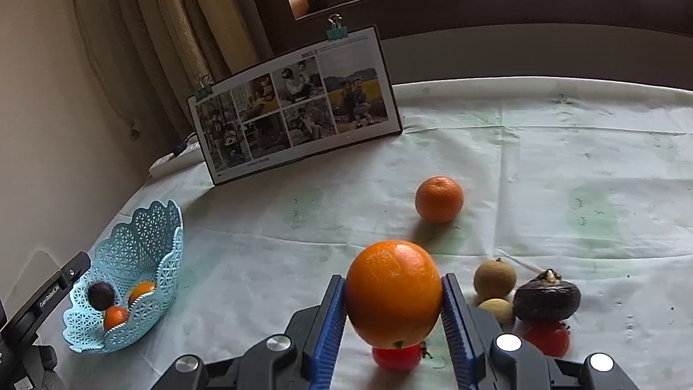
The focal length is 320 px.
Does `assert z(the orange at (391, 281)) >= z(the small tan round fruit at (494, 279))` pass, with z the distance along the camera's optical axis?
no

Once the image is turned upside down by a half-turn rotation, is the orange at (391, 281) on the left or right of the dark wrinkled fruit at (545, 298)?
right

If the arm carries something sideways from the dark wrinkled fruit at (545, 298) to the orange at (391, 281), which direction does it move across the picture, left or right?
left

